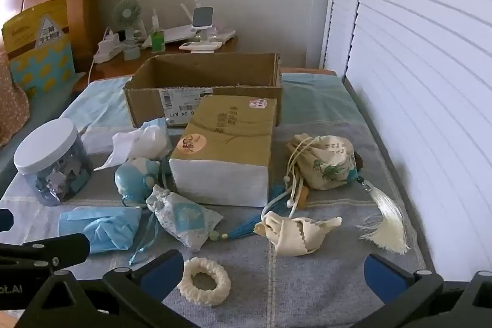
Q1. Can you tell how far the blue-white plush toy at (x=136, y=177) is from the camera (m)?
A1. 0.264

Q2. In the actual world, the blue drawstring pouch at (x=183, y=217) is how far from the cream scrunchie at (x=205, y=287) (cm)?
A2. 6.8

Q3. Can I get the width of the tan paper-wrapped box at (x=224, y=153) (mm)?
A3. 94

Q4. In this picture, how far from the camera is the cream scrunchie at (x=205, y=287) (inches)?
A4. 8.8

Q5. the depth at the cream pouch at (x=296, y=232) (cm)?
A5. 23.4

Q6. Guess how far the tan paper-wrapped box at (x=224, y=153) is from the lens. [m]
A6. 0.258

